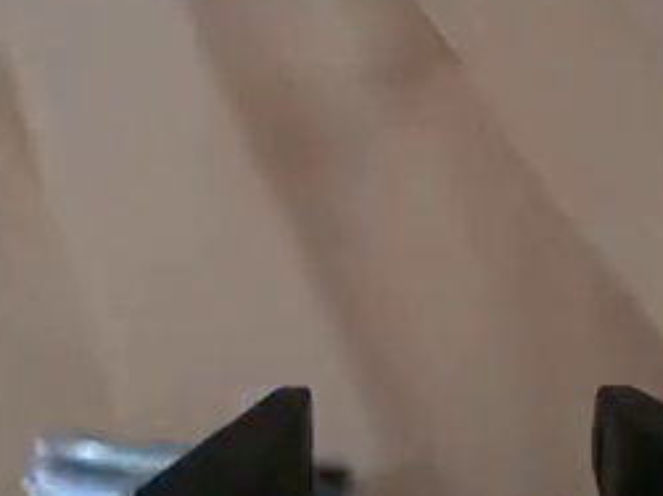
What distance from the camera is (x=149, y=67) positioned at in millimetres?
191

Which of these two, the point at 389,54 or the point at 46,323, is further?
the point at 389,54

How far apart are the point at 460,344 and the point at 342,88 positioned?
0.065 meters

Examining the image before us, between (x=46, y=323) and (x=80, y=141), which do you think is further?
(x=80, y=141)

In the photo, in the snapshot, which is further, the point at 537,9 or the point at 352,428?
the point at 537,9

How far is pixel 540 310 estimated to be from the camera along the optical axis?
14.7 centimetres

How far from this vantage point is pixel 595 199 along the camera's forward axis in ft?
0.522

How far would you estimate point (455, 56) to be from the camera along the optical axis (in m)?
0.184

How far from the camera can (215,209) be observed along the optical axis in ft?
0.547

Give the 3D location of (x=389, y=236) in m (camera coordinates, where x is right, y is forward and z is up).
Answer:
(0.011, 0.159, 0.002)

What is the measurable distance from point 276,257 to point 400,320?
0.027 meters

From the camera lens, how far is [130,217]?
168 mm

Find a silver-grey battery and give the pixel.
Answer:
(104, 478)

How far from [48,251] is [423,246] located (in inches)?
2.81

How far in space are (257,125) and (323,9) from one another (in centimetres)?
3.7

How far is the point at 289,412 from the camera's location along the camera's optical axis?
0.310ft

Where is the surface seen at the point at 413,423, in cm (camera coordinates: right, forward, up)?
(1.3, 13.8, -2.9)

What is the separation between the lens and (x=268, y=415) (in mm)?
94
